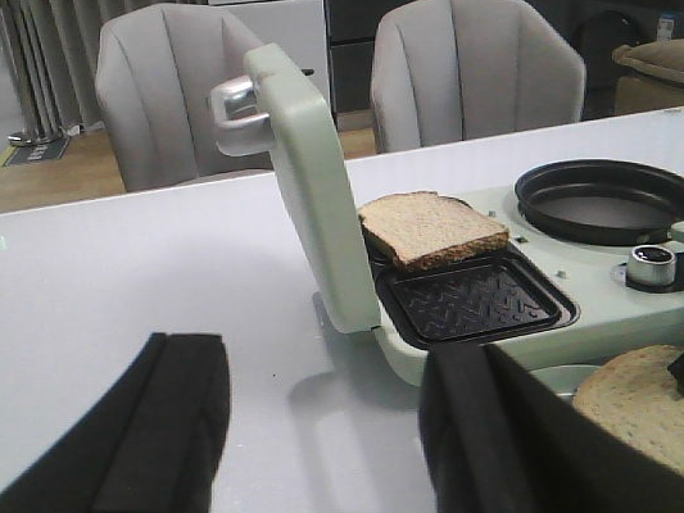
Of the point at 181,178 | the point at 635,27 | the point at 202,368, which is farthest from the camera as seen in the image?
the point at 635,27

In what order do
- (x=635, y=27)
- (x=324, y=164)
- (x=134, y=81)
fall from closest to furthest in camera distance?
(x=324, y=164), (x=134, y=81), (x=635, y=27)

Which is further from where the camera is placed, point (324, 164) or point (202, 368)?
point (324, 164)

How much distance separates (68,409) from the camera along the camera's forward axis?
19.88 inches

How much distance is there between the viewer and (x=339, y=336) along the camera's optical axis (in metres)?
0.56

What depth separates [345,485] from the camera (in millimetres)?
422

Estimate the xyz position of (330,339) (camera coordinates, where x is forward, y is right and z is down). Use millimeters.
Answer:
(561, -10, 73)

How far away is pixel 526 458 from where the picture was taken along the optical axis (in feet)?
0.29

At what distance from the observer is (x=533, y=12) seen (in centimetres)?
138.8

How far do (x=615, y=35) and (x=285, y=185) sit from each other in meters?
2.04

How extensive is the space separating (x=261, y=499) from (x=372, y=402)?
11.4 cm

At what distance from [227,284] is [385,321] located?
24.2 cm

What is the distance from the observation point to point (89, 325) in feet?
2.01

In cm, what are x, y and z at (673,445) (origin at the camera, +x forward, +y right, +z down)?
(39.1, 19.8, 11.3)

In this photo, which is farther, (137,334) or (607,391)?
(137,334)

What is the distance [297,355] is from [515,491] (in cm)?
46.6

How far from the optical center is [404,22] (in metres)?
1.38

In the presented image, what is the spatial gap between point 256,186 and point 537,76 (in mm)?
800

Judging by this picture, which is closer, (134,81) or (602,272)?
(602,272)

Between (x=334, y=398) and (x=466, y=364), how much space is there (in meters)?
0.40

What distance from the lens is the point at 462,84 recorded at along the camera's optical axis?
1445 mm

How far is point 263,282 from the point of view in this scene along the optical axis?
0.66m

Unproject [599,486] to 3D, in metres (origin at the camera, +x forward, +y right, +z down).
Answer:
(0.073, 0.029, 0.026)
